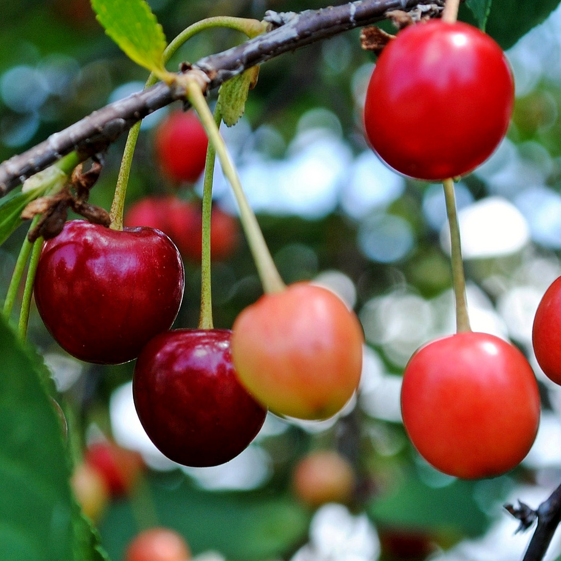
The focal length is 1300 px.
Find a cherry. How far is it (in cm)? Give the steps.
Location: (439, 100)
Edge pixels: (407, 174), (470, 27)
Apparent size = √((470 - 407)² + (174 - 27)²) = 160 px
Actual size ≈ 1.9 cm
Distance = focal length × actual size / apparent size = 1300 × 1.9 / 160 = 15.4 cm
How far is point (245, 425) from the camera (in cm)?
18.0
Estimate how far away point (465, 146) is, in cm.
15.6
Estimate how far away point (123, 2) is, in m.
0.160
